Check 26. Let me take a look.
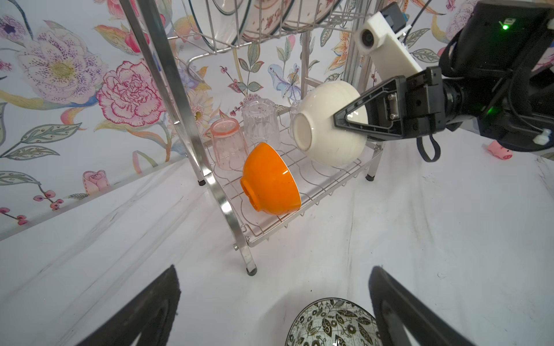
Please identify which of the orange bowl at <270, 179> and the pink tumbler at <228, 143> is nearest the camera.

The orange bowl

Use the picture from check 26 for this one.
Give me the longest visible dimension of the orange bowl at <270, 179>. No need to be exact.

Approximately 96 mm

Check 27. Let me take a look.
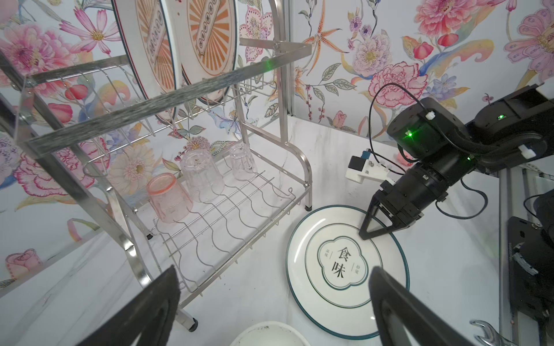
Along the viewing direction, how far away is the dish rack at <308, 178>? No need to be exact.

Approximately 413 mm

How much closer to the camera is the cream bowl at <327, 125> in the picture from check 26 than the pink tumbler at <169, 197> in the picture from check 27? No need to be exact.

150 mm

